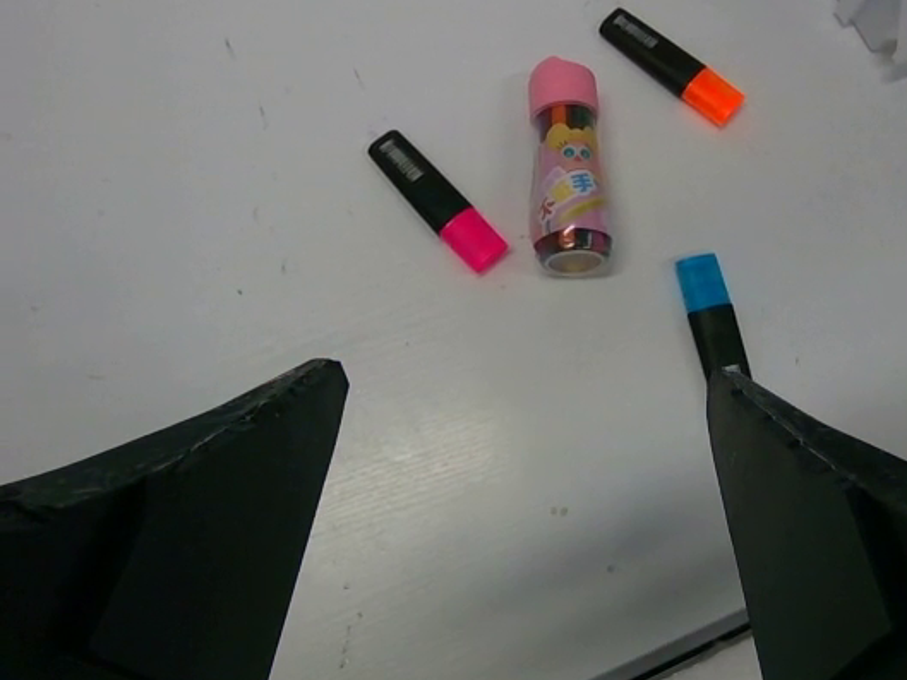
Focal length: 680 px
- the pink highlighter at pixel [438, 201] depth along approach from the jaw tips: 22 cm
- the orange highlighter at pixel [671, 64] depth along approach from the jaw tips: 31 cm
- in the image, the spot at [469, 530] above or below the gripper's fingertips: below
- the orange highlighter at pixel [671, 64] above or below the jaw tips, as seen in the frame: above
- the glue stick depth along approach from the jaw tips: 21 cm
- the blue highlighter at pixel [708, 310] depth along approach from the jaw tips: 16 cm
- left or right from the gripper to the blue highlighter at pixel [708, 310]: right
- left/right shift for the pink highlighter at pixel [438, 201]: 6 cm to the left
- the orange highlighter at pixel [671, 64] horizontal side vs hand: right
